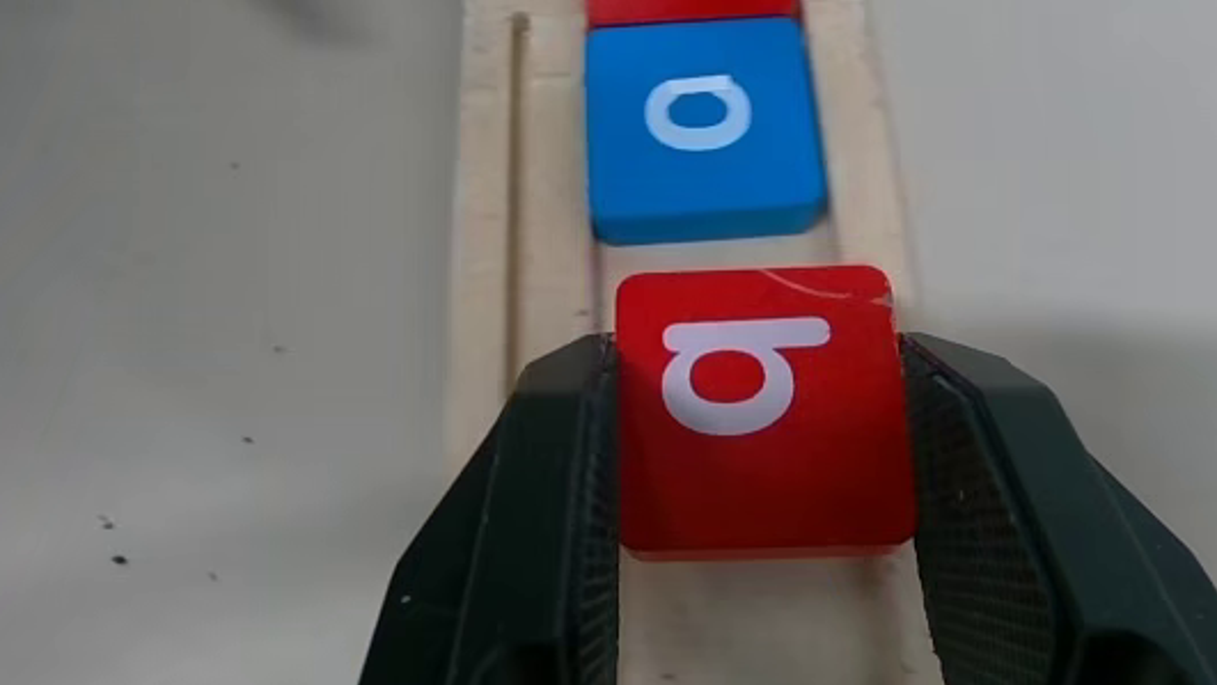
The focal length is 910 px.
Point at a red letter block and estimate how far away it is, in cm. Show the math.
Pixel: (764, 431)
Endpoints: (761, 270), (768, 554)
Size in pixels = √((768 − 761)² + (554 − 270)²) = 284 px
Physical size ≈ 3.0 cm
Distance from the camera = focal length × physical size ÷ size in pixels = 910 × 3.0 ÷ 284 = 9.6 cm
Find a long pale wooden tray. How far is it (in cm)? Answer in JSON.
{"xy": [780, 683], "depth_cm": 10.0}
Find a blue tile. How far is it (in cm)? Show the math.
Pixel: (697, 108)
Endpoints: (587, 138), (816, 123)
Size in pixels = √((816 − 587)² + (138 − 123)²) = 229 px
Physical size ≈ 3.1 cm
Distance from the camera = focal length × physical size ÷ size in pixels = 910 × 3.1 ÷ 229 = 12.3 cm
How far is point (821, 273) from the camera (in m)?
0.10
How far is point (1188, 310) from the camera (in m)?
0.12
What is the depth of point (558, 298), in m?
0.12
